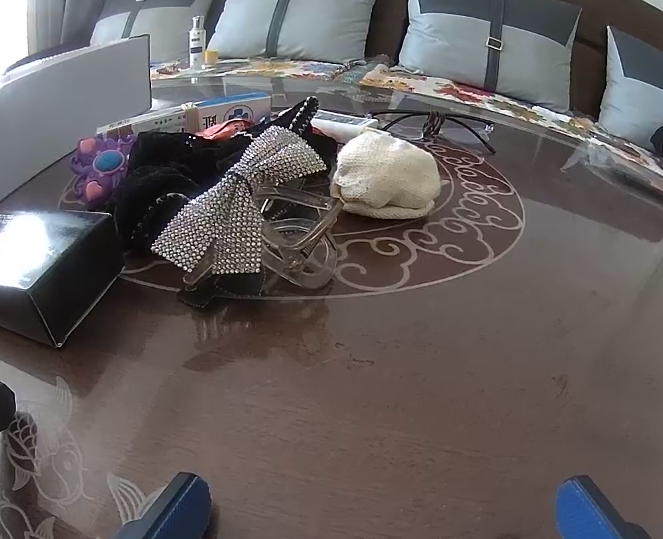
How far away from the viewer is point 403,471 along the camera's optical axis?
0.388 ft

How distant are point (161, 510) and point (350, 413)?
0.07m

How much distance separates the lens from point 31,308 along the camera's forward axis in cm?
13.5

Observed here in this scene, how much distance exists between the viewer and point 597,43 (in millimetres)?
1080

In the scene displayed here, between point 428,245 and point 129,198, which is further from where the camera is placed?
point 428,245

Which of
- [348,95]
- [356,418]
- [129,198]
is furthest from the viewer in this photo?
[348,95]

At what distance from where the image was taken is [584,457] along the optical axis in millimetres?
121

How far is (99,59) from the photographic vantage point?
0.35 m

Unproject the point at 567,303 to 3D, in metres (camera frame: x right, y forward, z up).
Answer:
(0.126, 0.196, -0.014)

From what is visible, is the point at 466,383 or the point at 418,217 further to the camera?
the point at 418,217

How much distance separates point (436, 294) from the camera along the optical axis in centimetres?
19.2

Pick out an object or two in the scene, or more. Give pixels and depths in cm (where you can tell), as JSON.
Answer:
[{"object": "box", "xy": [30, 271]}, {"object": "cream knit pouch", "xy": [387, 177], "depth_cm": 22.3}]

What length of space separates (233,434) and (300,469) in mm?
26

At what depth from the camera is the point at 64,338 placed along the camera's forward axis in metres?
0.15

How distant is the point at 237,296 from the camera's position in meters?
0.18

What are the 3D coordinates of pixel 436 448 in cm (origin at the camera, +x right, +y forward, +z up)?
(3.5, 12.5, -5.9)

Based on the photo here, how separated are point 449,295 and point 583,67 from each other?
1431 millimetres

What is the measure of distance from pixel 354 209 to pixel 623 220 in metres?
0.26
